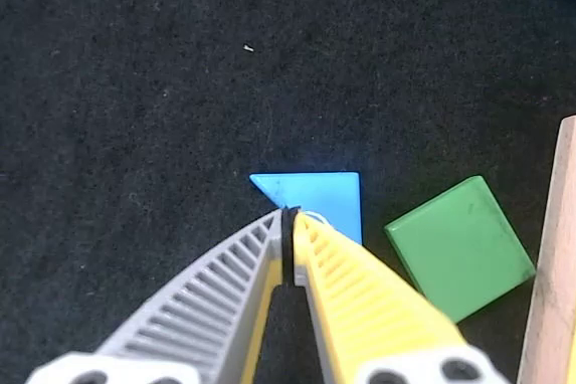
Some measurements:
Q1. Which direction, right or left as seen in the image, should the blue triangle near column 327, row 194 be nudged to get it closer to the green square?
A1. right

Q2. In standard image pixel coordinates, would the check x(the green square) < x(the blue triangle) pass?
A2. no

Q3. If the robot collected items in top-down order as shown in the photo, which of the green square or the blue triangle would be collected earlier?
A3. the blue triangle

